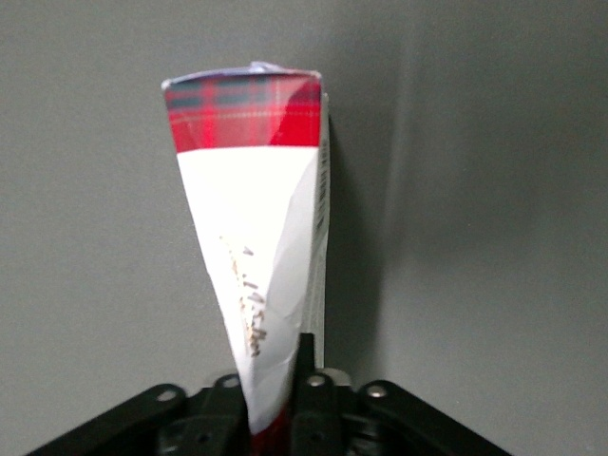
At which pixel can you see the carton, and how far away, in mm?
(255,256), 100 mm

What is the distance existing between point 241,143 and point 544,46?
159 mm

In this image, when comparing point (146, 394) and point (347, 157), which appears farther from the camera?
point (347, 157)

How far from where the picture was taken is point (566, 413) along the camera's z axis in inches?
8.12

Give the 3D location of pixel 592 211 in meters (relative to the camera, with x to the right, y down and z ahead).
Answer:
(0.142, -0.011, 0.182)

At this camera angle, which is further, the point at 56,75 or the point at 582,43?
the point at 56,75

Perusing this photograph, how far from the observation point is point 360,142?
0.19 meters

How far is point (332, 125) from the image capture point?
18.7 cm

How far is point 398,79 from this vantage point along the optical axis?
0.587 ft

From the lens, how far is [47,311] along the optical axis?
0.754 ft

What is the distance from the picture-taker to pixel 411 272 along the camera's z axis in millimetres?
199

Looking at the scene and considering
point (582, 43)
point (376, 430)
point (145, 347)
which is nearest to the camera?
point (376, 430)

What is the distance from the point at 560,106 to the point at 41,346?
326 millimetres

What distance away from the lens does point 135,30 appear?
0.19 metres

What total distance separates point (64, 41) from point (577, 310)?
1.000 ft

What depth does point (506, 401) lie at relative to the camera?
8.22 inches

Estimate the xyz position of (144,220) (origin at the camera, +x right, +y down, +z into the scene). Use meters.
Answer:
(-0.092, -0.007, 0.209)

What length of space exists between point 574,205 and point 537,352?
82mm
